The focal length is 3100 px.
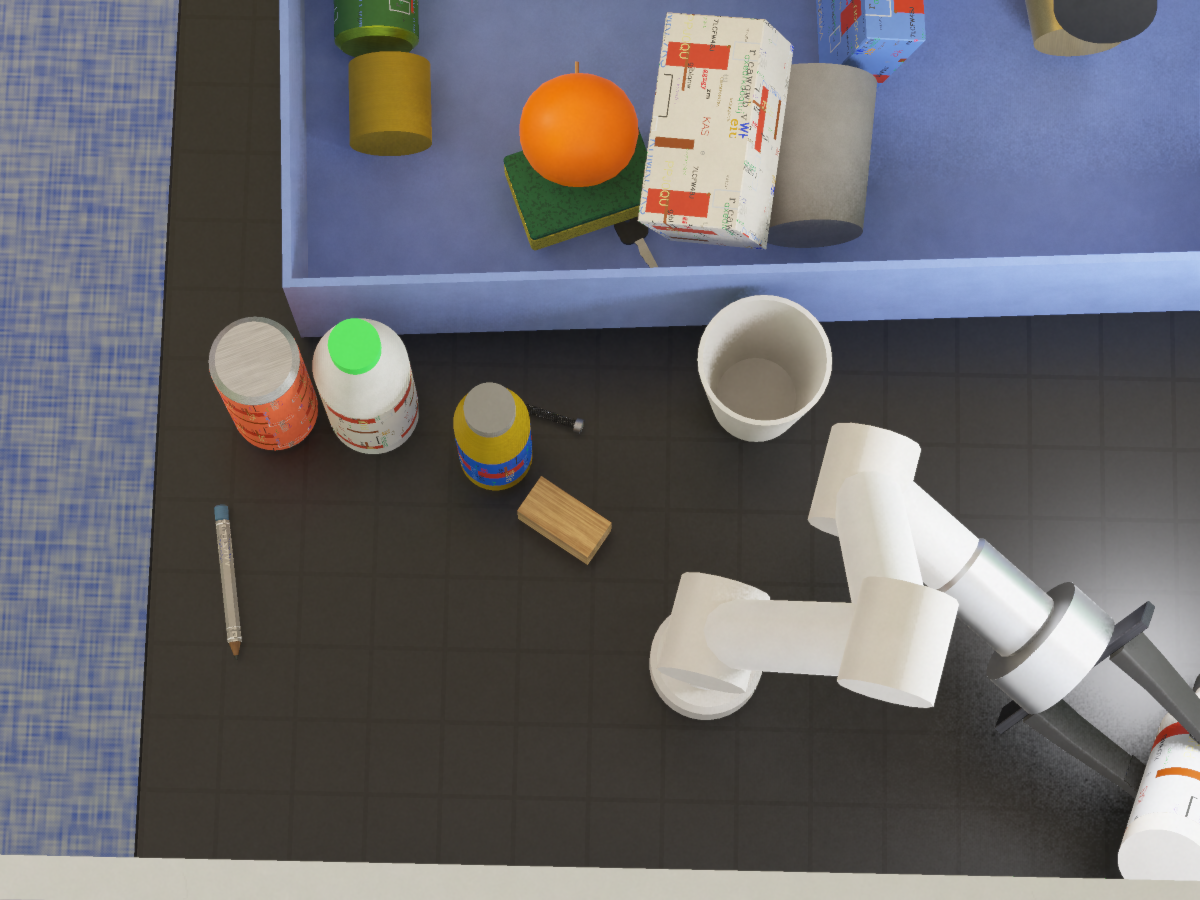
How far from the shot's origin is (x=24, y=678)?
272.6cm

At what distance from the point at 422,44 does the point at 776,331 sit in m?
0.303

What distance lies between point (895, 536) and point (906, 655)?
9.8cm

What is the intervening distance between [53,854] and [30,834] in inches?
1.06

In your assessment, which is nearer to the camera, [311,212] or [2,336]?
[311,212]

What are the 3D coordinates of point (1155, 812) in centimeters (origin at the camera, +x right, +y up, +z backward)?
(31.1, -20.3, -173.6)

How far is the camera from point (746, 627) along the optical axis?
1.714 metres

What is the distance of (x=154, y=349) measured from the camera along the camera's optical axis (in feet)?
9.150

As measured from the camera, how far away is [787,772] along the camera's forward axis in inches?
74.17

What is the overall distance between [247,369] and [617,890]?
0.501m

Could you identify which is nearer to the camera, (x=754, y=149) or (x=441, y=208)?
(x=754, y=149)

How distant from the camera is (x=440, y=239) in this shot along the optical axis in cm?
195.0

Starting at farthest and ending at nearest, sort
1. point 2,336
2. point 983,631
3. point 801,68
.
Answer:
point 2,336 > point 801,68 > point 983,631

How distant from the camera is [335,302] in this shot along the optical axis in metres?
1.860

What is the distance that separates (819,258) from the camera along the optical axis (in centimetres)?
194.9

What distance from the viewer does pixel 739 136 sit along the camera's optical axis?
1.812m

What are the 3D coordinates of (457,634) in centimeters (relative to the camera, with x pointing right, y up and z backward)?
(-8.7, -11.3, -190.1)
